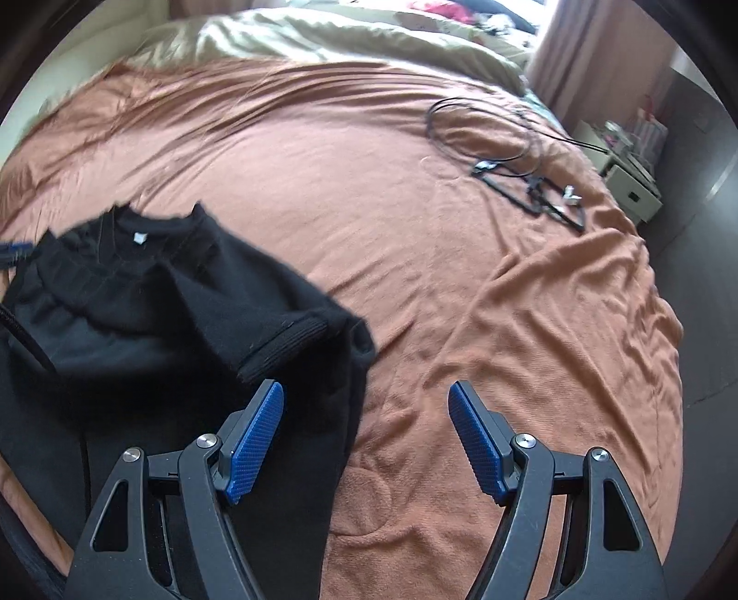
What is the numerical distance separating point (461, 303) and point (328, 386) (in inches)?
5.48

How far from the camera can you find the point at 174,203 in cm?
27.2

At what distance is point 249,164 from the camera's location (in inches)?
11.93

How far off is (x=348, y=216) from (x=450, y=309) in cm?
13.4

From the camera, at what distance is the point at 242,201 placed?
0.908 feet

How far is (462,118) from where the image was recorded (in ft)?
1.196

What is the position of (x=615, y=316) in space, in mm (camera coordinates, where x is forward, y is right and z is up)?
(268, 314, -8)

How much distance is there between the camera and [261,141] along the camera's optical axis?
32.5cm

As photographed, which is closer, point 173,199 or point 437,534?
point 437,534

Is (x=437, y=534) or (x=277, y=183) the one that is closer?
(x=437, y=534)

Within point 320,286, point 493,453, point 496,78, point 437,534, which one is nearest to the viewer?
point 493,453

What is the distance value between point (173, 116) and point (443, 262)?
546 millimetres

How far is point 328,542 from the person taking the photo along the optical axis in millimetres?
150

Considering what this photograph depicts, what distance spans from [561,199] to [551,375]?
28.1 centimetres

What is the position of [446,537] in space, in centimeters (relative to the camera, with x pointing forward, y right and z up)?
(16.2, 5.9, -17.1)

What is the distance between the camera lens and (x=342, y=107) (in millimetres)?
367

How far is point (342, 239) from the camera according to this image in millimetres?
264
